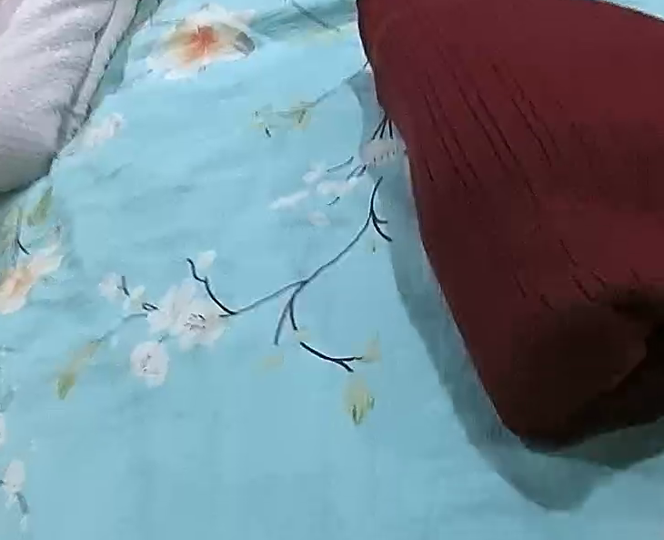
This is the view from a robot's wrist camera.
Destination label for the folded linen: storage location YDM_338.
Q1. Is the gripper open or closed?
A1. No gripper can be clearly seen in the photo, so its state cannot be determined.

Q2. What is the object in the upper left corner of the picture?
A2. A white, fluffy-looking piece of fabric

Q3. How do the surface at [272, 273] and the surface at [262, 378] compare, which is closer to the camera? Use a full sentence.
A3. Between the surface at [272, 273] and the surface at [262, 378], the one closer to the camera is the surface at [262, 378].

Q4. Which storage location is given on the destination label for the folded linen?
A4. The storage location given is YDM_338.

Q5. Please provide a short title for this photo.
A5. Dark Red Fabric on Floral Bedding

